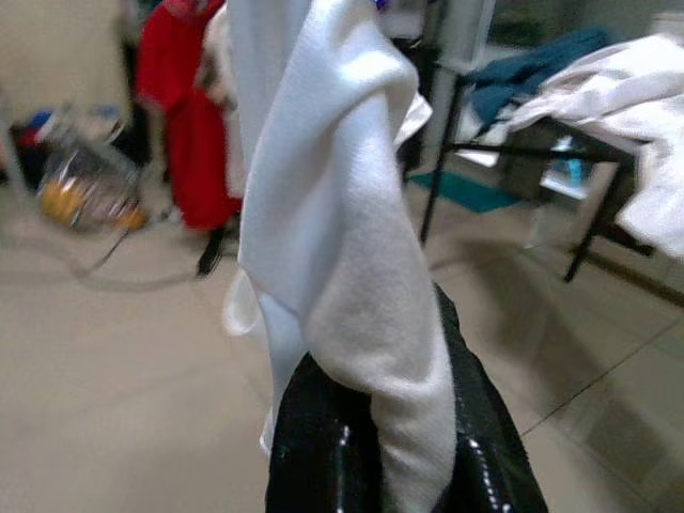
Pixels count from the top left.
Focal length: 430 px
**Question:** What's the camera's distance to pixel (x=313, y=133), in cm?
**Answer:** Depth: 6.3cm.

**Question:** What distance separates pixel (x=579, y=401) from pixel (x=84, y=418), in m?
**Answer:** Approximately 1.142m.

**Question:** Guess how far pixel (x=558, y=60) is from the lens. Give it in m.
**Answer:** Looks like 0.853m.

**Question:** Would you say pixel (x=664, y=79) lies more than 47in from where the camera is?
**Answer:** No.

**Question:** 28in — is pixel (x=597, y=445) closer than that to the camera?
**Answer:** No.

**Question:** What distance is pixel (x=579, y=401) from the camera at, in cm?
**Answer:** Depth: 106.0cm.

